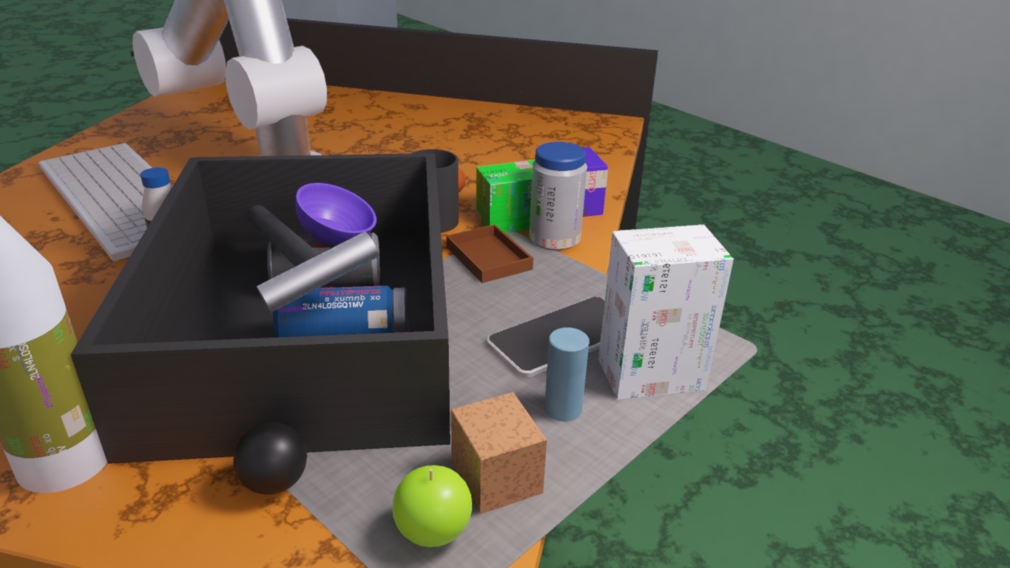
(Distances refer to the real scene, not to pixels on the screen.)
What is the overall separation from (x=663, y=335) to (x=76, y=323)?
63.6 centimetres

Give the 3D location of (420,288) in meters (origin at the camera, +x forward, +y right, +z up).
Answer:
(0.928, -0.102, -0.005)

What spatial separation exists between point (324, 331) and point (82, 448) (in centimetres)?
23.4

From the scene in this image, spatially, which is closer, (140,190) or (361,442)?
(361,442)

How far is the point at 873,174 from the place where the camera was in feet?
9.639

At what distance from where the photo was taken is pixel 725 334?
0.867 metres

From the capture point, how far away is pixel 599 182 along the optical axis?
1.083m

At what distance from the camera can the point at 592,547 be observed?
56.79 inches

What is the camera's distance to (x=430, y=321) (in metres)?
0.870

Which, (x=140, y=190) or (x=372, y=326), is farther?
(x=140, y=190)

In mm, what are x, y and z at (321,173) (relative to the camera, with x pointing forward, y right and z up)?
(969, -230, 138)

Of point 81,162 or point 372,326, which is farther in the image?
point 81,162

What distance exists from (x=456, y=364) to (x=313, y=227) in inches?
8.43

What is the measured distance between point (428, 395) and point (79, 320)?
45.1 cm

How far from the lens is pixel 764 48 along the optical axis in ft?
10.184

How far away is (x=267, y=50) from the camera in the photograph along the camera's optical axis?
104.1 cm

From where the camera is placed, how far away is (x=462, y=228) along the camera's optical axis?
1068 millimetres
